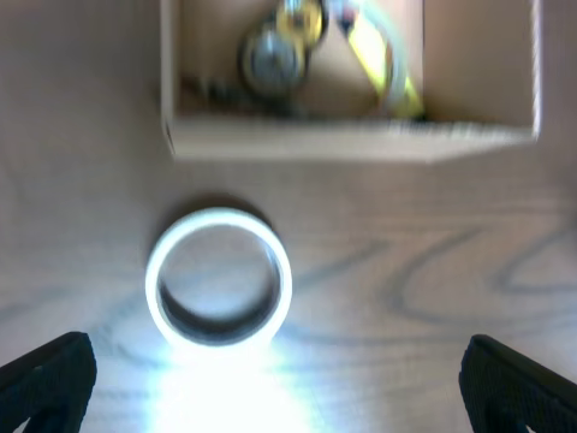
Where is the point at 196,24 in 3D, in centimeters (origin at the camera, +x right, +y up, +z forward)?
(-6.2, 12.9, 25.9)

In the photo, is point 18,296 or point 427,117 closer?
point 18,296

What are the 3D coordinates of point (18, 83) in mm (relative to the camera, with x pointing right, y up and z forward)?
(-167, 82, 234)

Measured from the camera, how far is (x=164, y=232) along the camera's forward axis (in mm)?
256

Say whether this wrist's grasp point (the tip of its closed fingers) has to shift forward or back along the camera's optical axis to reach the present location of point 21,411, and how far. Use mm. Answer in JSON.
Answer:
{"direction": "back", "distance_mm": 26}

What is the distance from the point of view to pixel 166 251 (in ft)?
0.766

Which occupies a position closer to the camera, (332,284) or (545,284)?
(332,284)

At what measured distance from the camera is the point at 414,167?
301 millimetres

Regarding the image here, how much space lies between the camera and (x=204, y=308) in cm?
26.3

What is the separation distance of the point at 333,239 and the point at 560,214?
0.670 ft

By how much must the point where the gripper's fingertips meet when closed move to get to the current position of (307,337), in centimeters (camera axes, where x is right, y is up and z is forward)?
(1.7, -5.3, 18.6)

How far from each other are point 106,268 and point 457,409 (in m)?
0.286

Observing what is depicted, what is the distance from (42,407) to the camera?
77 millimetres

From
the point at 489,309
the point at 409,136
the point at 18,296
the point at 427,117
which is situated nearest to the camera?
the point at 409,136

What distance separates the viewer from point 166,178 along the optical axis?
25.6 centimetres

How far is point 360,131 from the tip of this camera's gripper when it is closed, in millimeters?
127

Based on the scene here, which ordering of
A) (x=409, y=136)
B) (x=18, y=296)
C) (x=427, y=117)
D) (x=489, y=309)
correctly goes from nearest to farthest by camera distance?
(x=409, y=136) < (x=18, y=296) < (x=427, y=117) < (x=489, y=309)

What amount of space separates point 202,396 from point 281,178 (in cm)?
15.9

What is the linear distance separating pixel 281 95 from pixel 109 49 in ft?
0.378

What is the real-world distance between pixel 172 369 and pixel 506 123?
0.255 metres

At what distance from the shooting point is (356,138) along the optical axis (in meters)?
0.208

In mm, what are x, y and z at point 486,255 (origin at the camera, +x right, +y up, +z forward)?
(159, -31, 317)

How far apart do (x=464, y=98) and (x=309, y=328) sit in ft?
0.616

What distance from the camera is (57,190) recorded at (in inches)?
9.44

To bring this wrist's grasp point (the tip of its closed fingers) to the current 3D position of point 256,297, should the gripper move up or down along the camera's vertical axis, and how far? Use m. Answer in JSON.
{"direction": "down", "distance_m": 0.023}

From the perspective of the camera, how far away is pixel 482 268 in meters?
0.317

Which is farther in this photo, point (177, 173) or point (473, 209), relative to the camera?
point (473, 209)
